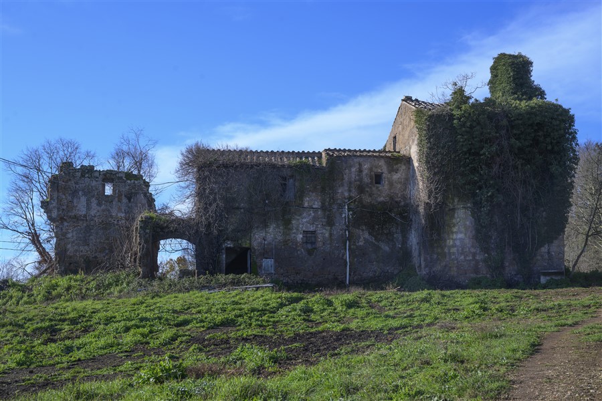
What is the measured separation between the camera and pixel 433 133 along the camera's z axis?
26.9 m

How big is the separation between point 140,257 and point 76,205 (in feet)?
21.4

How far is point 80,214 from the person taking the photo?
30.6m

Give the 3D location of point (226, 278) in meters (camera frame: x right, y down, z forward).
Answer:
(-3.17, 3.31, 24.41)

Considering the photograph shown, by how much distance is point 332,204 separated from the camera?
28109 mm

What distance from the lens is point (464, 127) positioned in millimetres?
26547

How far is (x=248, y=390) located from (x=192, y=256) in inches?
681

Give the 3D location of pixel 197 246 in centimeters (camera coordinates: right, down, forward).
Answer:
(-488, 219, 2708)

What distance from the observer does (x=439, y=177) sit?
26516 mm

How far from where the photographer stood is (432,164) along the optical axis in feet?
87.4

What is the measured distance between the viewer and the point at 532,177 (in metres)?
26.6

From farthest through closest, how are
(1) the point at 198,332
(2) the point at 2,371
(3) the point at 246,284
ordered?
(3) the point at 246,284, (1) the point at 198,332, (2) the point at 2,371

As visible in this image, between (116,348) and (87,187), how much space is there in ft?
56.4

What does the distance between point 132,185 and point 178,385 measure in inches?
859

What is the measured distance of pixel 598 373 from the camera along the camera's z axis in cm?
1038

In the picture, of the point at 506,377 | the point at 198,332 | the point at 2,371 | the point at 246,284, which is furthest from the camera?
the point at 246,284

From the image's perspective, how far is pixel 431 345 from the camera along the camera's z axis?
13305 mm

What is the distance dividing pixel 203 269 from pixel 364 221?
26.5 ft

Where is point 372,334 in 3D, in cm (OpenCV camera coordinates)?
(198, 373, 1595)

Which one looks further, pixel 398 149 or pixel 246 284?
pixel 398 149

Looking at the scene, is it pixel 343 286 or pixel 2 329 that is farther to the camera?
pixel 343 286

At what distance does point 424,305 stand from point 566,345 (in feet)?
23.5
